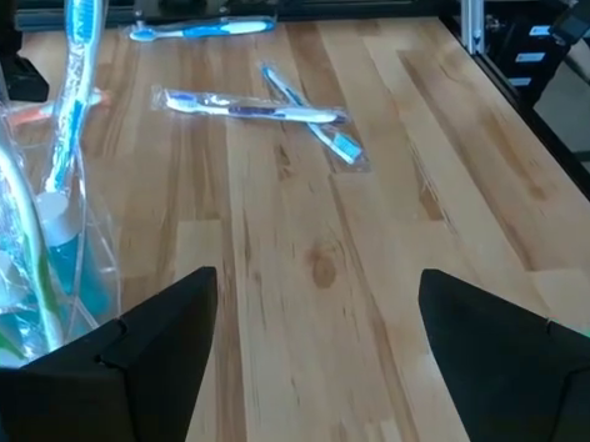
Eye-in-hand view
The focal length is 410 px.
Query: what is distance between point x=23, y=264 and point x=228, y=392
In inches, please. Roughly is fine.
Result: 5 in
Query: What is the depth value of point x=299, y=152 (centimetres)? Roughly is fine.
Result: 39 cm
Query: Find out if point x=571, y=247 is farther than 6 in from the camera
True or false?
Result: True
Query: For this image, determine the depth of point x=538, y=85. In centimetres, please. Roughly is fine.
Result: 69 cm
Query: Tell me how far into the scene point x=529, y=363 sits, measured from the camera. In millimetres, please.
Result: 67 mm
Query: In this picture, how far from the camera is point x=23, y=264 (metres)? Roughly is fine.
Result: 0.18 m
